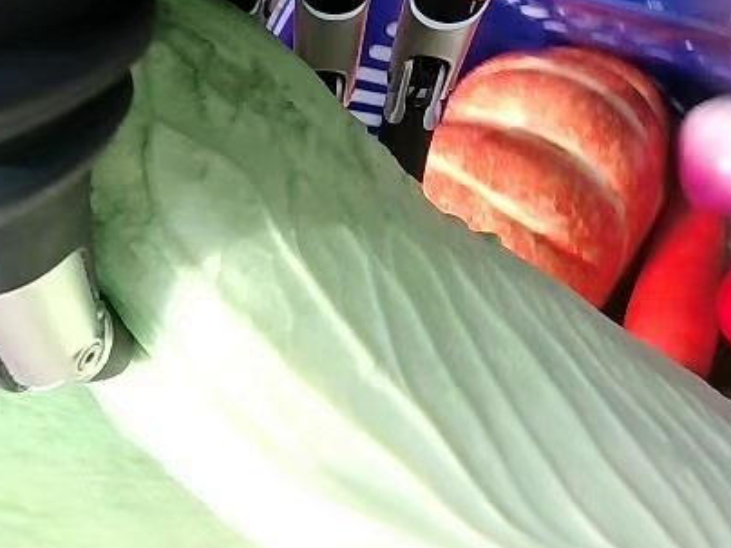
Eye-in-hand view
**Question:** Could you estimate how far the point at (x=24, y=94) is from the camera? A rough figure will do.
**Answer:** Estimated at 5 cm.

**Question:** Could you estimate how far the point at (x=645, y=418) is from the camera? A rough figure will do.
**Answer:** Estimated at 13 cm.

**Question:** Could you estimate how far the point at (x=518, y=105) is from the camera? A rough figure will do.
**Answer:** Estimated at 35 cm.

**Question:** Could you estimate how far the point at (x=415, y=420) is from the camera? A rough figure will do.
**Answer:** Estimated at 10 cm.

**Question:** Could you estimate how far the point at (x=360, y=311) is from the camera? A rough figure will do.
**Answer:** Estimated at 10 cm.

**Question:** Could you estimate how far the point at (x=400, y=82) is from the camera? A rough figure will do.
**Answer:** Estimated at 14 cm.

